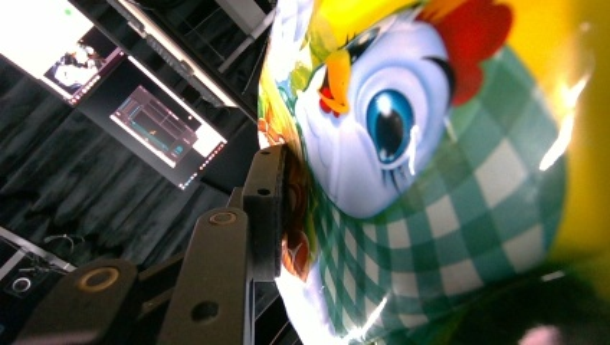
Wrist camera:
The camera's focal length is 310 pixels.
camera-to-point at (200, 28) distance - 1.85 m
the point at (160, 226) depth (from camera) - 2.21 m
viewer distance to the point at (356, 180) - 0.08 m
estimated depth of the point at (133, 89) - 1.54 m
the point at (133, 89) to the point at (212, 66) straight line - 0.71 m
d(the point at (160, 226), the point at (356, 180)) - 2.40 m
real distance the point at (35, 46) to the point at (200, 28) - 0.81 m
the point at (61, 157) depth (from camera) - 1.94 m
